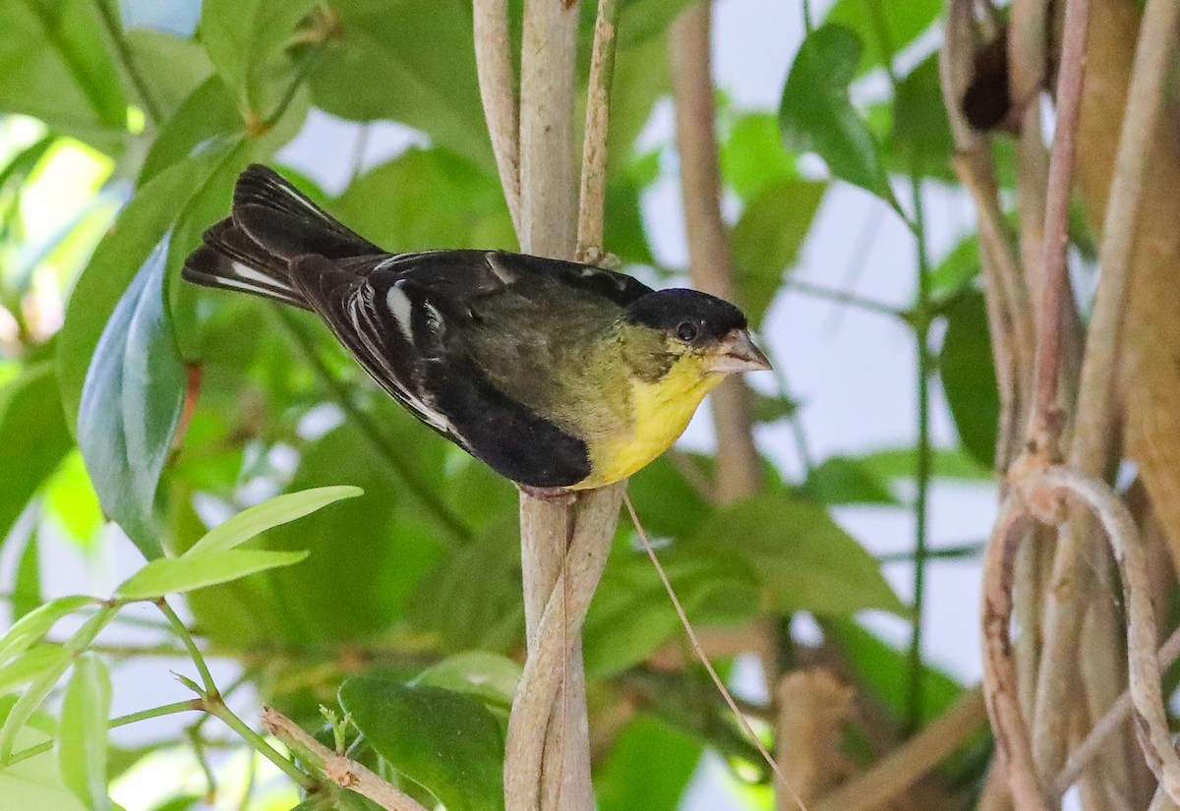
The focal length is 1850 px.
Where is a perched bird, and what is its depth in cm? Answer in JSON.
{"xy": [490, 339], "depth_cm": 31.5}
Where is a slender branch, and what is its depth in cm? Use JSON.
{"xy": [373, 431], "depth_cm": 39.0}
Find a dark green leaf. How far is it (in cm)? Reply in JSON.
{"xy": [132, 406], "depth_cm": 27.7}
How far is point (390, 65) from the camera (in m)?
0.353
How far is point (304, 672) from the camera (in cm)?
38.5
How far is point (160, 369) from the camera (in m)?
0.277
